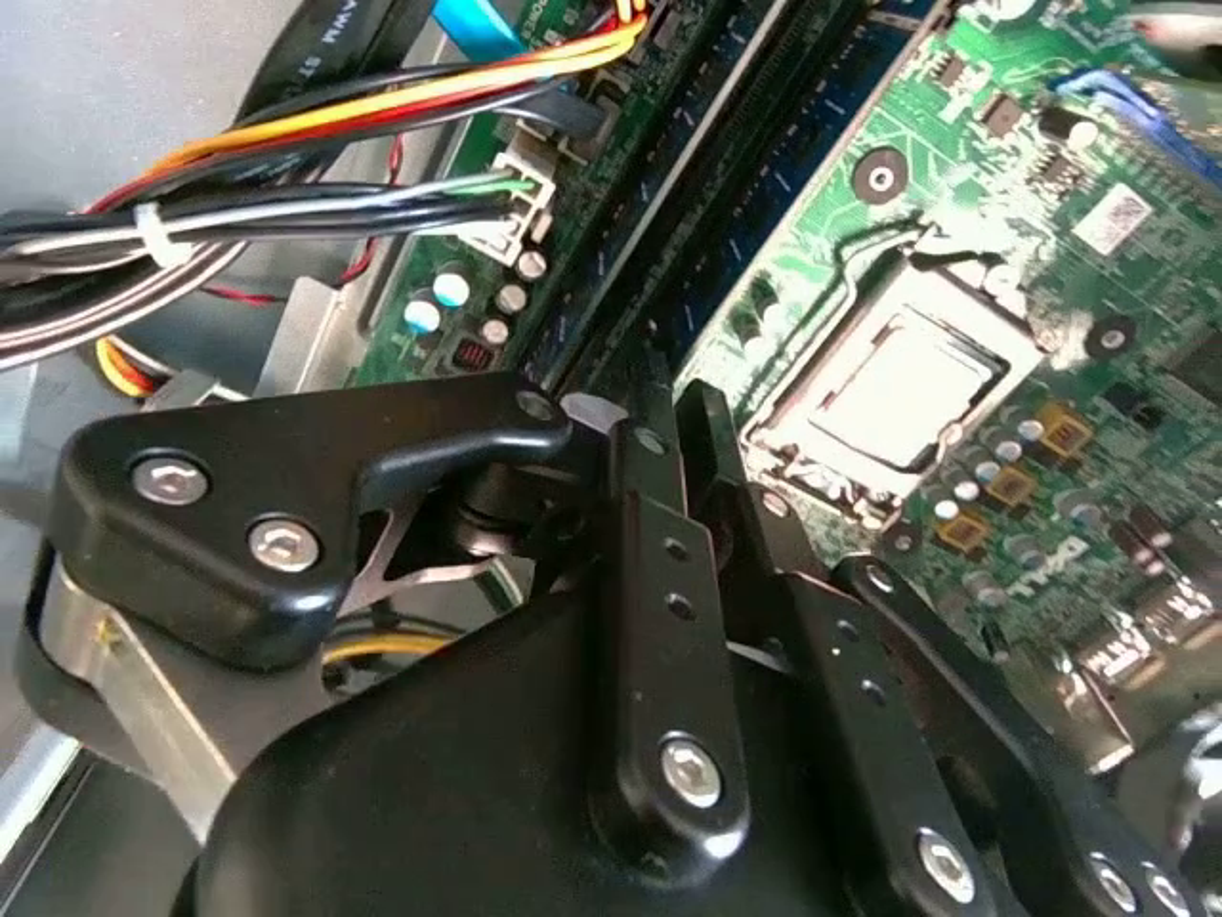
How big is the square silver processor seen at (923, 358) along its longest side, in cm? 6.4 cm
